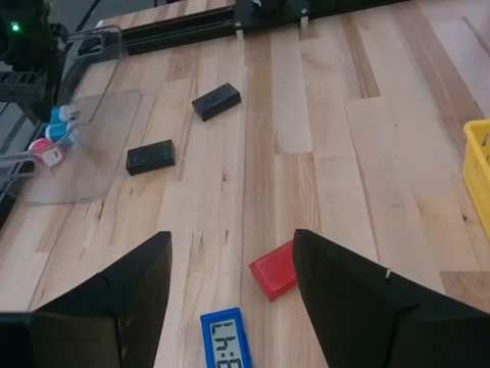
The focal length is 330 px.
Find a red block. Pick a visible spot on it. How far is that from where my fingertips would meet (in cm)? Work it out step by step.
Where the fingertips would meet: pixel (237, 245), depth ~ 11.0 cm
Red block: pixel (273, 269), depth ~ 29.1 cm
Ahead = object depth - fingertip depth = 29.1 - 11.0 = 18.1 cm
Right of the fingertips ~ 4.9 cm
Down from the fingertips ~ 5.3 cm
Distance = sqrt(ahead**2 + right**2 + down**2) = sqrt(18.1**2 + 4.9**2 + 5.3**2) = 19.5 cm
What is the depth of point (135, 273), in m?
0.073
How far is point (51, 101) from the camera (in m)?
0.453
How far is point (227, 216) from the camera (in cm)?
35.8
